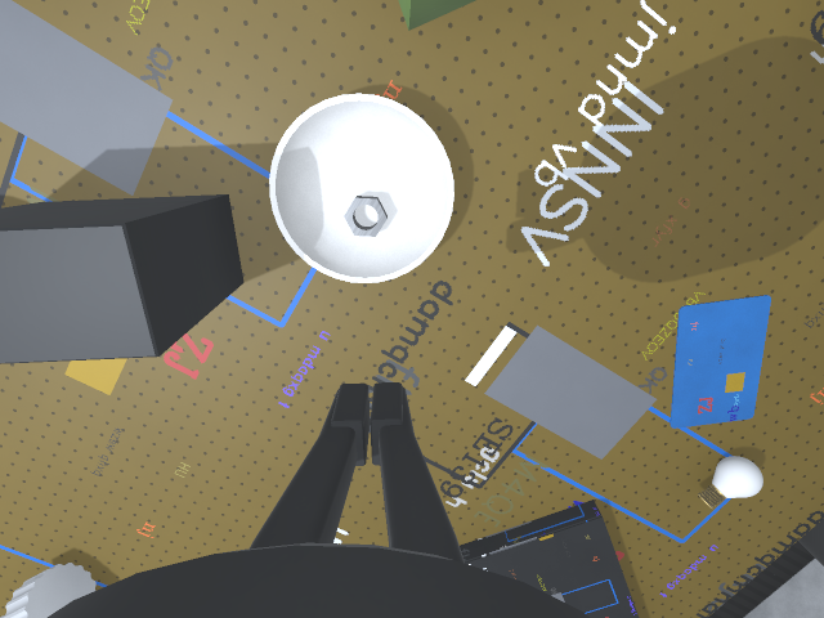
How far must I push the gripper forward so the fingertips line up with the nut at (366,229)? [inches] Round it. 4 in.
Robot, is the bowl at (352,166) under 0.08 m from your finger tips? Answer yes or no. No.
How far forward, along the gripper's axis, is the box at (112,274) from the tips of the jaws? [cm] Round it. 3 cm.
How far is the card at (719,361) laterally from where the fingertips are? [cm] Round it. Right by 21 cm.
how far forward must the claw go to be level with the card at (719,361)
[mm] 123 mm.
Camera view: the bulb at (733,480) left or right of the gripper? Right.
